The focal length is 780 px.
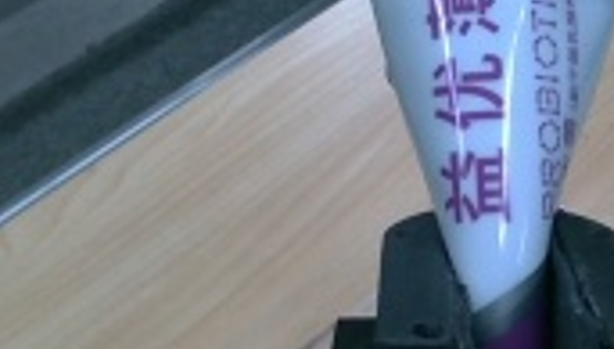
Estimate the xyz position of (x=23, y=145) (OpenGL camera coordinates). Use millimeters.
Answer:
(-464, 44, -1380)

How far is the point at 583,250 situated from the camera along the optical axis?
90mm

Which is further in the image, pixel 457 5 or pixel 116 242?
pixel 116 242

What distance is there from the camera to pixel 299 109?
451 mm

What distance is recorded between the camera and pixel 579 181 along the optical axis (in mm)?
384

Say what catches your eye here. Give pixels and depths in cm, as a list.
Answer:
- tube [511,73]: 8.7 cm

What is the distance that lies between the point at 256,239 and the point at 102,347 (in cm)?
8.9

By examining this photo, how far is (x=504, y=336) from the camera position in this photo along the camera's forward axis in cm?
8.8

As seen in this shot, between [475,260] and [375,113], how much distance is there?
353 millimetres

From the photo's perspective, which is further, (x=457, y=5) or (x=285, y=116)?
(x=285, y=116)

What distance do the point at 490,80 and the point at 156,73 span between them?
138.1 centimetres

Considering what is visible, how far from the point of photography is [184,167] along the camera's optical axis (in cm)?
44.1

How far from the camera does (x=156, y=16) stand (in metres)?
1.52

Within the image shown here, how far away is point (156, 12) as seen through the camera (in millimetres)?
1532

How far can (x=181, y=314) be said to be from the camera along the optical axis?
1.255 feet

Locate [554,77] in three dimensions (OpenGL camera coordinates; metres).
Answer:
(0.028, 0.011, -0.087)

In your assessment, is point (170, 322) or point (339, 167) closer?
point (170, 322)

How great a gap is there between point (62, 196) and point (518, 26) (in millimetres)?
392
